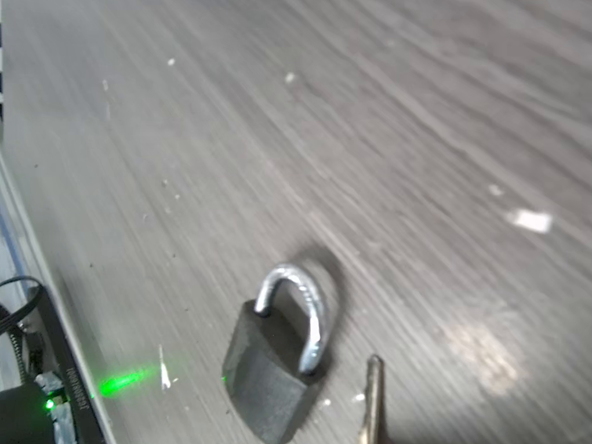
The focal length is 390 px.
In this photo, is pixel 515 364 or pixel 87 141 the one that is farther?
pixel 87 141

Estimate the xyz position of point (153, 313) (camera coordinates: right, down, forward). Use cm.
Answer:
(-6.4, 4.1, 19.6)

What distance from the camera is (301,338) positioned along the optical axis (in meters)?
0.111

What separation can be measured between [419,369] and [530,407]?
0.081 feet

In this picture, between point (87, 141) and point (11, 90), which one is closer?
point (87, 141)

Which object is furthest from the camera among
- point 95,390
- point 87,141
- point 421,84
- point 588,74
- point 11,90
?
point 11,90

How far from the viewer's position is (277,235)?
0.120 meters

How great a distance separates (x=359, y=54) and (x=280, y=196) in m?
0.043

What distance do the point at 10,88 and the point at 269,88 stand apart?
13.23 inches

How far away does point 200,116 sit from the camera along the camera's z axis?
0.489ft

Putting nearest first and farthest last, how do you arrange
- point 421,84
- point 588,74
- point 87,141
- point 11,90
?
point 588,74 → point 421,84 → point 87,141 → point 11,90

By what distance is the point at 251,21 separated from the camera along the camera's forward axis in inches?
4.83

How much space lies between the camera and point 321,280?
10.6 centimetres

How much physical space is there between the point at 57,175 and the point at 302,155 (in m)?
0.242

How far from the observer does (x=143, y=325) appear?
20.6 centimetres

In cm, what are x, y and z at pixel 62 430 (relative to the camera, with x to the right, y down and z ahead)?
(-14.8, 12.9, 27.4)

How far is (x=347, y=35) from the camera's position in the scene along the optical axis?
3.73 inches

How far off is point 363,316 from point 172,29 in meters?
0.122

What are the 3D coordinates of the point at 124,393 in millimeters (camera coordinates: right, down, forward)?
(-95, 93, 237)

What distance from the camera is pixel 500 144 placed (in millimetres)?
67

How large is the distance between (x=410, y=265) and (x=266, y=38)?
7.3 cm

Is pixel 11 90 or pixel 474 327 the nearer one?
pixel 474 327

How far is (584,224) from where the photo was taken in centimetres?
5.6
